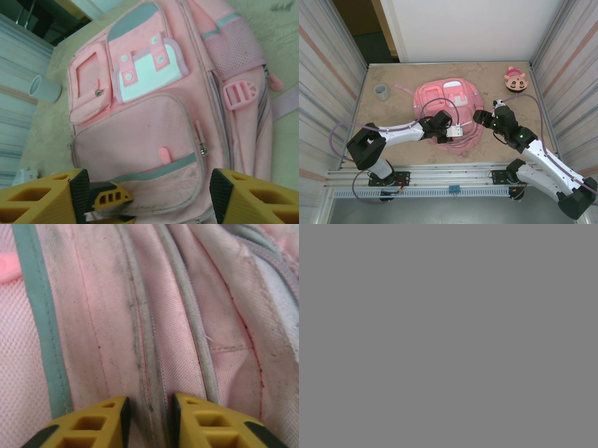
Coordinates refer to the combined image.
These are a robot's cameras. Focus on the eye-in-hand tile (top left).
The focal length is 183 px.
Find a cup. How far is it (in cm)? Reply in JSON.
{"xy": [44, 88], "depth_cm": 57.5}
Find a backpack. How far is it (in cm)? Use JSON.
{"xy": [139, 135], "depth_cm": 24.5}
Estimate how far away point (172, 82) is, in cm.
24.8
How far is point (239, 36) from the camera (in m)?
0.228
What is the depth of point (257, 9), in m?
0.300
